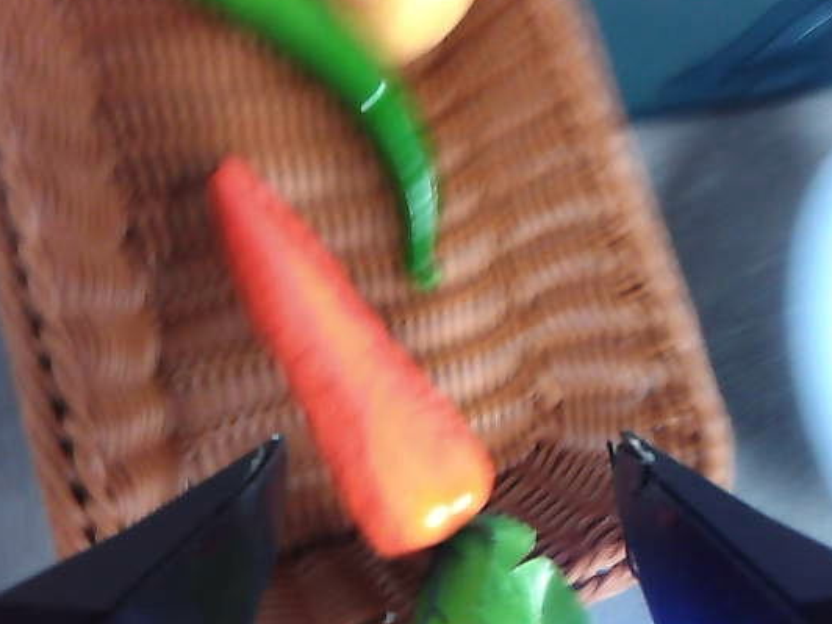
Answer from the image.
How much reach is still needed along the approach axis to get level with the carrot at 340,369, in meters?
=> Around 0.07 m
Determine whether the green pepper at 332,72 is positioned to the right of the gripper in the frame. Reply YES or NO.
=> NO
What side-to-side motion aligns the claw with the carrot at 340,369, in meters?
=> Left 0.03 m
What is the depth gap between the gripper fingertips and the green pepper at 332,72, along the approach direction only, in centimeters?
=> Around 14 cm
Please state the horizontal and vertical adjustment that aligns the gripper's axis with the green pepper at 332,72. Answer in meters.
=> Left 0.04 m, up 0.06 m
